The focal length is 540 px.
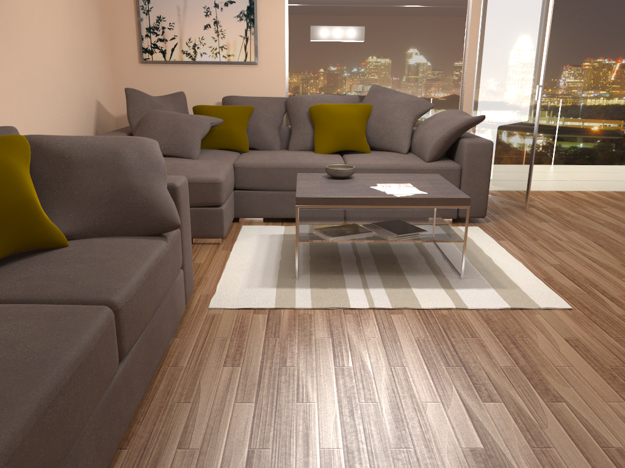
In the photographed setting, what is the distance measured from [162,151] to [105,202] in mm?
2322

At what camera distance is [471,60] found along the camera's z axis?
233 inches

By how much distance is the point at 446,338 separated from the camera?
2792mm

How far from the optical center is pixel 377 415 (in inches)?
84.9

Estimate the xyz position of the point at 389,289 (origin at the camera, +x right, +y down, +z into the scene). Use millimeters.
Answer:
(480, 350, 3391)

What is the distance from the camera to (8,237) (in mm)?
2085

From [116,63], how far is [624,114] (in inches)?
321

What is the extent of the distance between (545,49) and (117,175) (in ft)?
14.1

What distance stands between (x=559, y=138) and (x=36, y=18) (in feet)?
27.9

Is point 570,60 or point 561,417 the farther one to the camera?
point 570,60

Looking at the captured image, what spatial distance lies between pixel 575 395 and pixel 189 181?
2.96 m

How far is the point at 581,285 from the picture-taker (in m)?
3.52

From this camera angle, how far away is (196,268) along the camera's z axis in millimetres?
3761

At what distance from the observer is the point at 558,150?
31.8 ft

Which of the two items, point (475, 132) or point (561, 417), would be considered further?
point (475, 132)

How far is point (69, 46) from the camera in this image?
484cm

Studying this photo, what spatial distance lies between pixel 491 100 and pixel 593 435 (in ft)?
14.6

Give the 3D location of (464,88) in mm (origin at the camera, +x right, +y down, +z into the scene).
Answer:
(1687, -1619, 6019)

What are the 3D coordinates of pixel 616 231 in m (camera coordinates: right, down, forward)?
(2.66, -0.02, 4.74)

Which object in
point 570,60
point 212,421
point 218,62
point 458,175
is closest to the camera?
point 212,421

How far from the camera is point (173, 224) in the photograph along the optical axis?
2.58 m

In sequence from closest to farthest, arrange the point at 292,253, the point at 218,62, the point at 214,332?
1. the point at 214,332
2. the point at 292,253
3. the point at 218,62

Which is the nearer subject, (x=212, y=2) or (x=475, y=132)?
(x=212, y=2)
